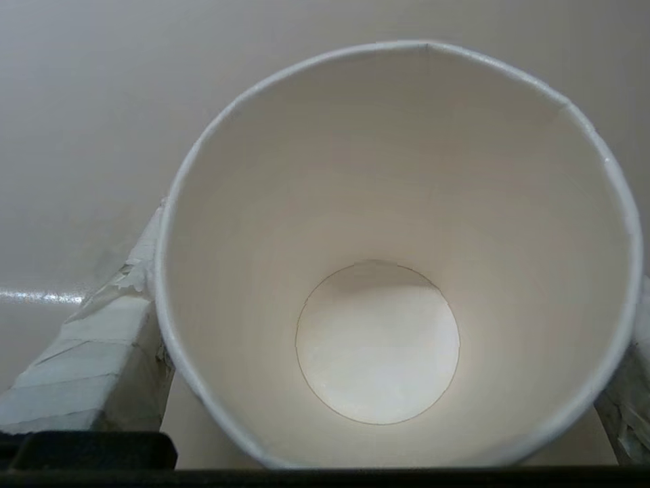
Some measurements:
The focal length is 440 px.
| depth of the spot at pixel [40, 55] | 23.0 cm |
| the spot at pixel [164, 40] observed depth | 22.6 cm |
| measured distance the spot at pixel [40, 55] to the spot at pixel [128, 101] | 6.6 cm |
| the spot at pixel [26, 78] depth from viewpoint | 22.1 cm |
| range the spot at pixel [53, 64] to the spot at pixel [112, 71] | 3.5 cm |
